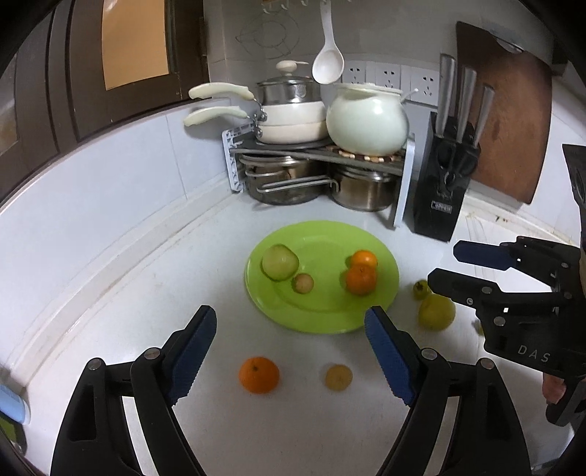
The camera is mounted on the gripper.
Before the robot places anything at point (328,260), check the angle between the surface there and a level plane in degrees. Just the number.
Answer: 0
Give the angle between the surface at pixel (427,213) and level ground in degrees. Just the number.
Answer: 81
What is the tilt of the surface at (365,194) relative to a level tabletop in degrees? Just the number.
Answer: 87
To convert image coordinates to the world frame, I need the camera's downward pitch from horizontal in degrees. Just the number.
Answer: 37
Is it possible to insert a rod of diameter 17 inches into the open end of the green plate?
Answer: No.
